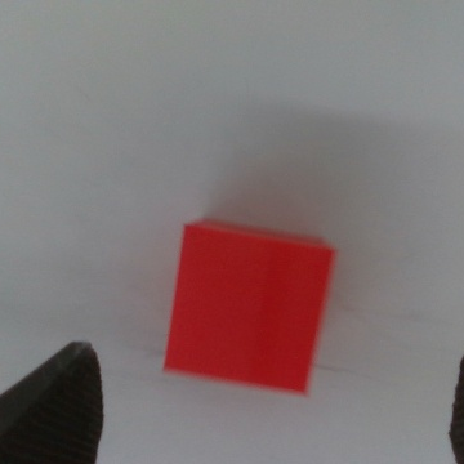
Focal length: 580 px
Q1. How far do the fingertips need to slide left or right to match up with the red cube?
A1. Left by 5 mm

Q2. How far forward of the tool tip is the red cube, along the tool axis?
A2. 62 mm

